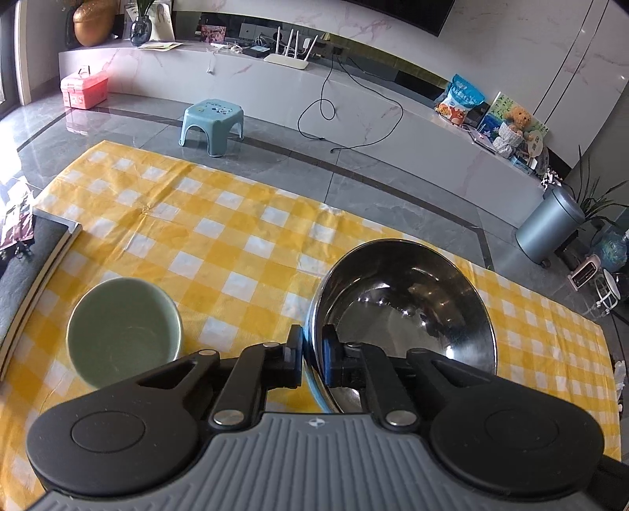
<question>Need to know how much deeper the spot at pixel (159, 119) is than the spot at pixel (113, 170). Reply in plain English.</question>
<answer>Around 77.6 centimeters, I think.</answer>
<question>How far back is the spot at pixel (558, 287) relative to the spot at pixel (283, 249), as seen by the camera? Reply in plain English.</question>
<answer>That's about 89.0 centimeters.</answer>
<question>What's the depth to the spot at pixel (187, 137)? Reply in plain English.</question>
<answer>The spot at pixel (187, 137) sits about 100.1 centimeters away.</answer>
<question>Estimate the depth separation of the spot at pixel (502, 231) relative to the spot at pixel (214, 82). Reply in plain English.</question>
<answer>17.2 centimeters, approximately.</answer>
